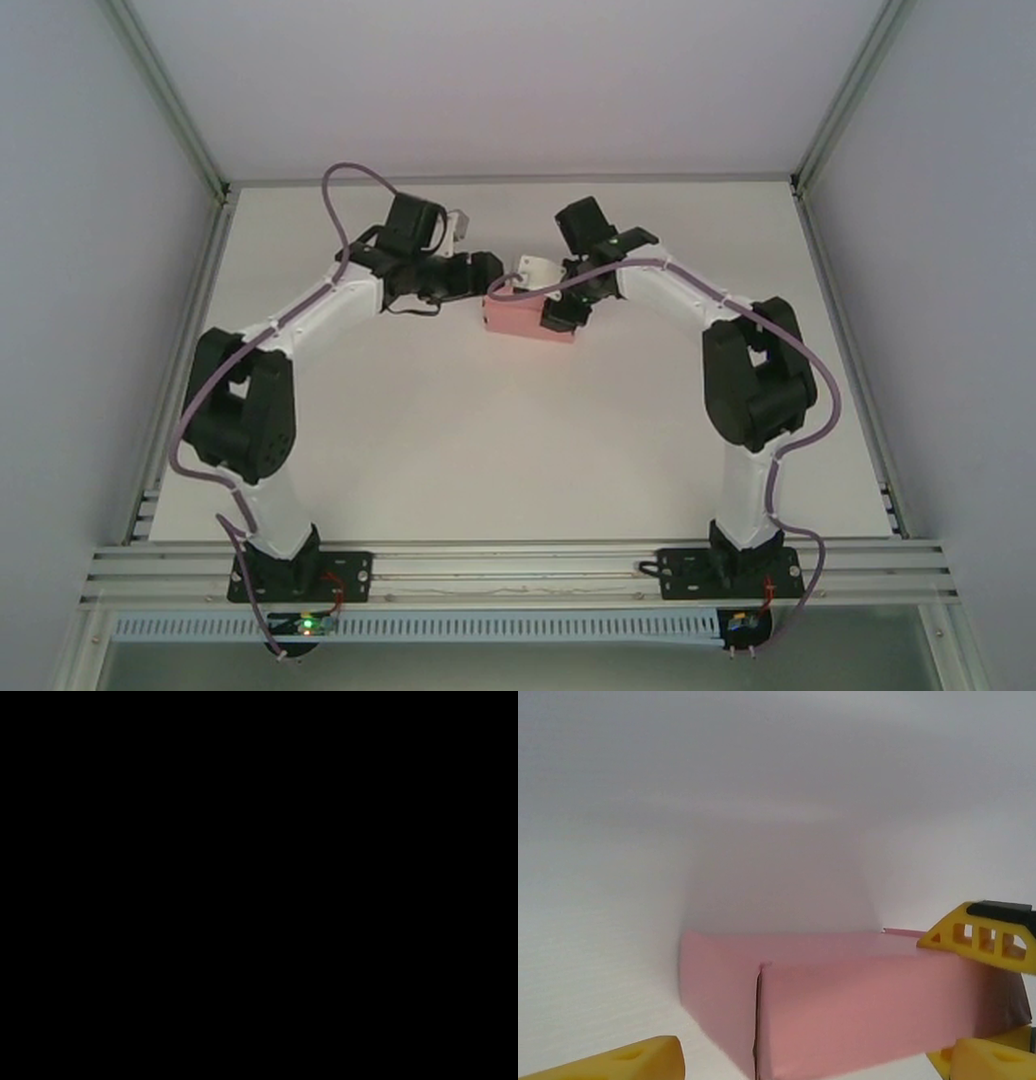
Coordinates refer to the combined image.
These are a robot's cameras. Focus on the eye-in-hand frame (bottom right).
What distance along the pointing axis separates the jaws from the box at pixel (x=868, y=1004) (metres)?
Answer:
About 0.042 m.
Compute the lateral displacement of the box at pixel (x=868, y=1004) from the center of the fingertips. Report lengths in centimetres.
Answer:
Right by 1.6 cm.
